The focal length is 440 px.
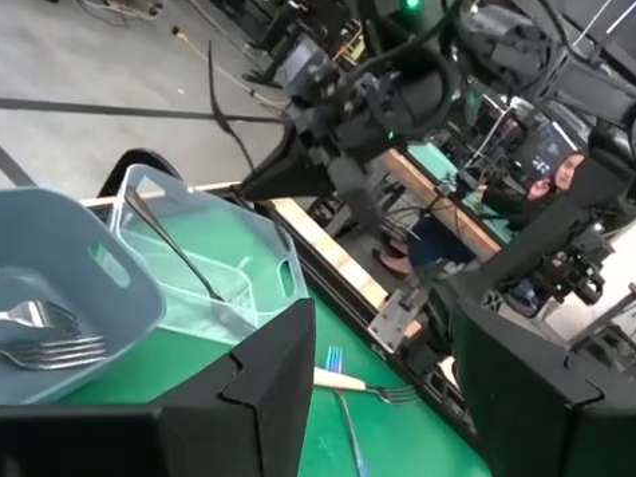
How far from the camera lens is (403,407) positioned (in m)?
0.554

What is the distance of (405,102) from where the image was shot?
0.341 metres

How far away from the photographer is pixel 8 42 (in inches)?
88.23

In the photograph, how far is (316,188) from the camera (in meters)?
0.376

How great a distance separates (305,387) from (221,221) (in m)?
0.453

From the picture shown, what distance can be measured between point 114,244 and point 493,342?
0.322 meters

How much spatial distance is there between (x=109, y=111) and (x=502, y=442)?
8.597 ft

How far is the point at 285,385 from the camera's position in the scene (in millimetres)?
73

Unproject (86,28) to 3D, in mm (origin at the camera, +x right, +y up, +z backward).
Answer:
(-1502, 1364, -2904)

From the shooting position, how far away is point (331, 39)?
4.212 m

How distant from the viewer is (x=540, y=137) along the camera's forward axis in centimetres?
304.3

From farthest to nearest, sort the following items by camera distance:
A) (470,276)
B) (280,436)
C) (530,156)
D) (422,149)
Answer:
1. (530,156)
2. (422,149)
3. (470,276)
4. (280,436)

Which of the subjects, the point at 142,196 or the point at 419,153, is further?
the point at 419,153

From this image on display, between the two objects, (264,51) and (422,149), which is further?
(264,51)

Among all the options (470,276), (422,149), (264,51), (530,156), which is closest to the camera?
(470,276)

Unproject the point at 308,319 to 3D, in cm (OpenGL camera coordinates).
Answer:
(-0.2, -1.7, -9.2)

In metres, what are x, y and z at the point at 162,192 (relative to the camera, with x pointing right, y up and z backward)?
(-0.165, 0.049, -0.474)

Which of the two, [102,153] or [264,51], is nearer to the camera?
[102,153]

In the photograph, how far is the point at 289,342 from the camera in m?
0.080

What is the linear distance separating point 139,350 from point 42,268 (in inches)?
4.01

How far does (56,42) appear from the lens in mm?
2550

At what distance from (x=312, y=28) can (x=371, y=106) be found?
4.345 meters

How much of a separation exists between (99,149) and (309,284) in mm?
1787
